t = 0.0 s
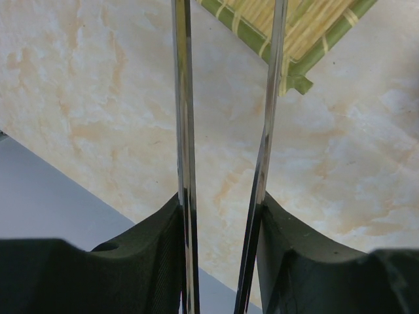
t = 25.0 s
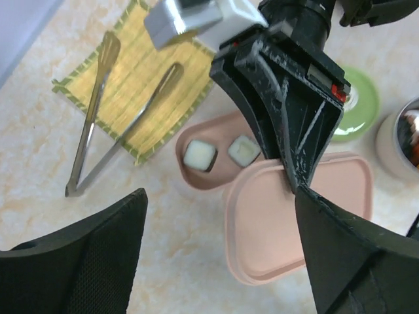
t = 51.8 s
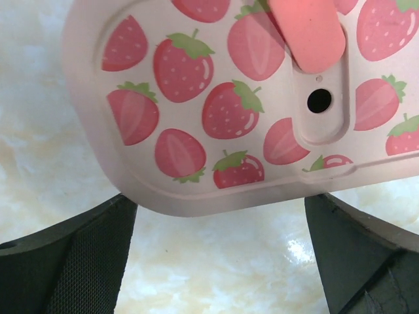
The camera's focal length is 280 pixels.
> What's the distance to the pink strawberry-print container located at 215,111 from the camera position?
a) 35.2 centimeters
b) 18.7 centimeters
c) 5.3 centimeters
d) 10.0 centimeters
d)
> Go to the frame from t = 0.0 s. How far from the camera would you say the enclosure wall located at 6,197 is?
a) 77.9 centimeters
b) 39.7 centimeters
b)
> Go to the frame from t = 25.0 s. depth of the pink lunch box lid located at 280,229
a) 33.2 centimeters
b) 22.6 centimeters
b)
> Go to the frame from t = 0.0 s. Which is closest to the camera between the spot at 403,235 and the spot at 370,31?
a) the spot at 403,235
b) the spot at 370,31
b)
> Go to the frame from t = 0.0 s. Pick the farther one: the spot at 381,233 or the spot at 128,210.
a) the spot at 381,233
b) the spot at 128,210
b)
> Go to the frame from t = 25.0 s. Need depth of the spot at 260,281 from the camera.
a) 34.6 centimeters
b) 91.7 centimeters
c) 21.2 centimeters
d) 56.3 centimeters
c)
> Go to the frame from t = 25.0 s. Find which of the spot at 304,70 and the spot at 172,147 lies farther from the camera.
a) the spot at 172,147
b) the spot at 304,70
a)
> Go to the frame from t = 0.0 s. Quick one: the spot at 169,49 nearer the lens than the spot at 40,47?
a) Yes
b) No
a)
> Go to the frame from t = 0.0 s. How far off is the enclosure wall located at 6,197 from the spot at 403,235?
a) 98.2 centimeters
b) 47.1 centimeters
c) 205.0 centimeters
b)
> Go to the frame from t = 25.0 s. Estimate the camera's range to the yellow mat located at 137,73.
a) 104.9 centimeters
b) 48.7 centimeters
b)
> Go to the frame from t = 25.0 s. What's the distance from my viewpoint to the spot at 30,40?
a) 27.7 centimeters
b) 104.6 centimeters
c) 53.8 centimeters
c)
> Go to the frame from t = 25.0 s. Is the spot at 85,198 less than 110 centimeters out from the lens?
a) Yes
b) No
a)
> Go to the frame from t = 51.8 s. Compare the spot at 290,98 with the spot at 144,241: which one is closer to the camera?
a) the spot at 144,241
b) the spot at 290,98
b)
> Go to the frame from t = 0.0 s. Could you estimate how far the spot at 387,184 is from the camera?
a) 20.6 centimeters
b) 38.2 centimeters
a)
